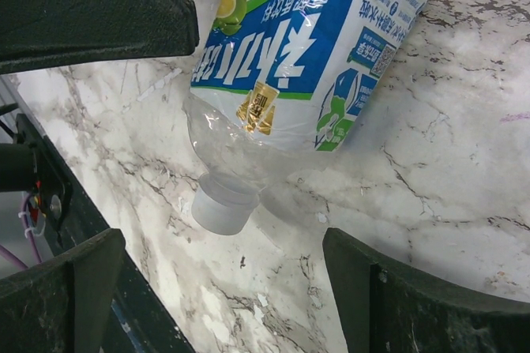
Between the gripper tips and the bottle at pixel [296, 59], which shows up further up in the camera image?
In the camera image, the bottle at pixel [296, 59] appears further up.
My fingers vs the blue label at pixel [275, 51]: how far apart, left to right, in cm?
2.0 cm to the right or so.
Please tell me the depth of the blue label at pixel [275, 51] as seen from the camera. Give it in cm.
Depth: 11.4 cm.
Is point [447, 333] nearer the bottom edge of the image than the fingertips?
Yes.
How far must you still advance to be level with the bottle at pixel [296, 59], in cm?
Still 2.3 cm.
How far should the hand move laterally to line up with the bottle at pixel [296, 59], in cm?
That's 2.6 cm to the right.
